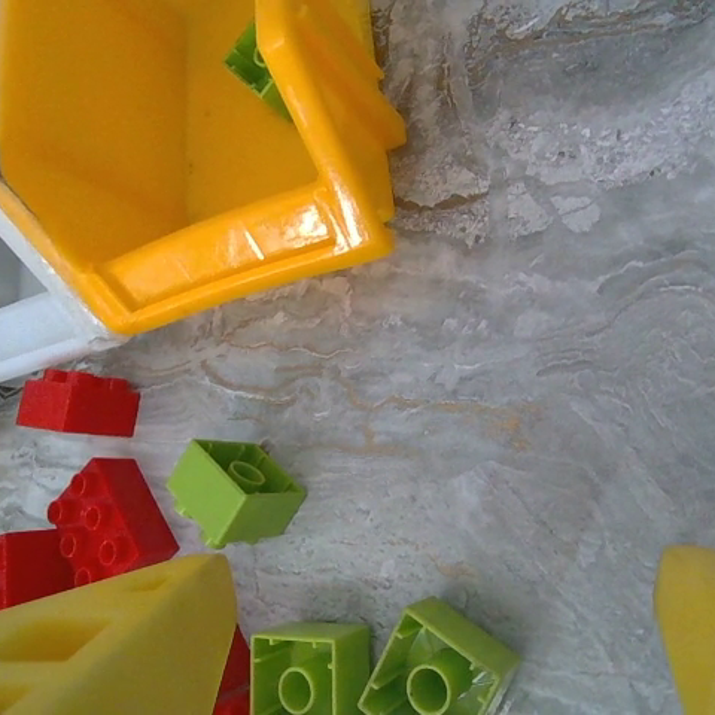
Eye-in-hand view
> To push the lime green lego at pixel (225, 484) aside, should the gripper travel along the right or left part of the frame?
left
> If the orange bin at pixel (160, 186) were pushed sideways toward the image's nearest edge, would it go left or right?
left
